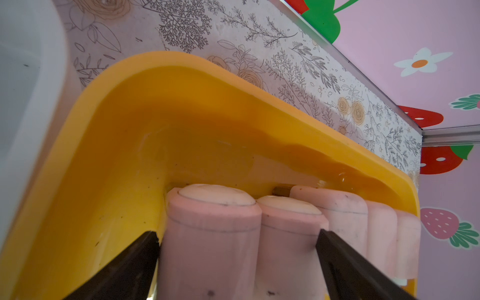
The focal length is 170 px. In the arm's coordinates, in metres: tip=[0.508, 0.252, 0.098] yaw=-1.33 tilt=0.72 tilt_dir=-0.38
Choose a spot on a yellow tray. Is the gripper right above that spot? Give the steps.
Yellow tray: at (247, 135)
Going straight down, the gripper lands at: (202, 211)
Error right in the picture ≈ 0.041 m
Error up in the picture ≈ 0.069 m
Picture right, in the arm's axes = (cos(yaw), sin(yaw)) = (cos(-1.33), sin(-1.33)) = (0.238, -0.971)
Picture up, in the arm's axes = (-sin(yaw), cos(yaw)) = (0.971, 0.238)
Move = error right × picture right + error up × picture up = 0.041 × (0.238, -0.971) + 0.069 × (0.971, 0.238) = (0.077, -0.023) m
New position = tip + move = (0.508, 0.252) + (0.077, -0.023) = (0.585, 0.229) m
Length of the move = √(0.077² + (-0.023)²) = 0.080 m
Lined up (within 0.02 m)? 0.080 ≥ 0.02, so no
